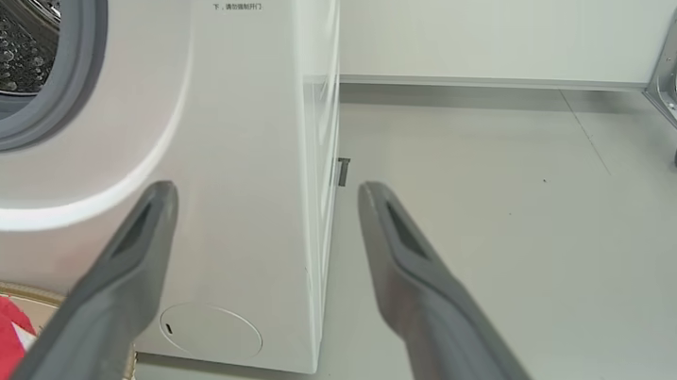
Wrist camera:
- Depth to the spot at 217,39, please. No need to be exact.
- ~0.25 meters
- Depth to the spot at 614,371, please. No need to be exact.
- ~0.55 meters
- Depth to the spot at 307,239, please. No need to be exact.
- ~0.36 meters
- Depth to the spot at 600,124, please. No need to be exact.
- ~0.92 meters
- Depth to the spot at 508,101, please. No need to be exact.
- ~0.99 meters
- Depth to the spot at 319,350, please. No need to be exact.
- ~0.54 meters
